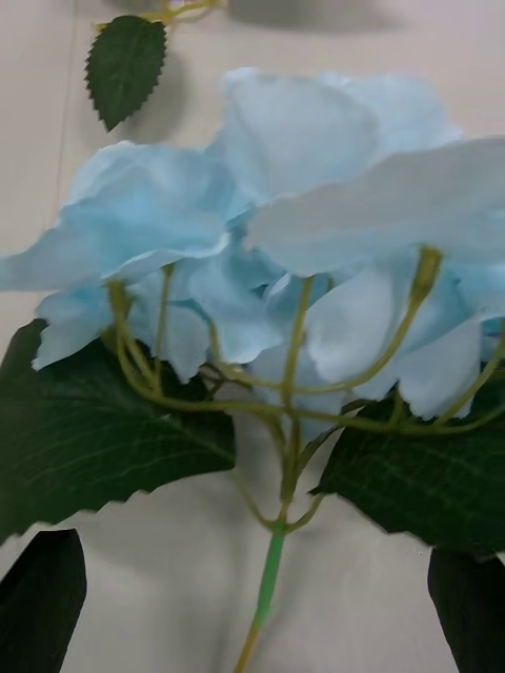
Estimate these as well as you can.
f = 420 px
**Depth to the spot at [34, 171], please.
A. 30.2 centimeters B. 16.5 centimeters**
B

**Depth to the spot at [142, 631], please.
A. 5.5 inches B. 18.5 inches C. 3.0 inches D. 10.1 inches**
A

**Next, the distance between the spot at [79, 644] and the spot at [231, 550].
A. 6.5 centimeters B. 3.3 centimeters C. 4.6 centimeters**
A

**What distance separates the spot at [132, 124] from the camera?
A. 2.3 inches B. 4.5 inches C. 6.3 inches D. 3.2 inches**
C

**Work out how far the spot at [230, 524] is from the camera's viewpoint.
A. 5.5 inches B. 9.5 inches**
A

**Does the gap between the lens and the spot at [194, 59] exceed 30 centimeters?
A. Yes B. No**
B

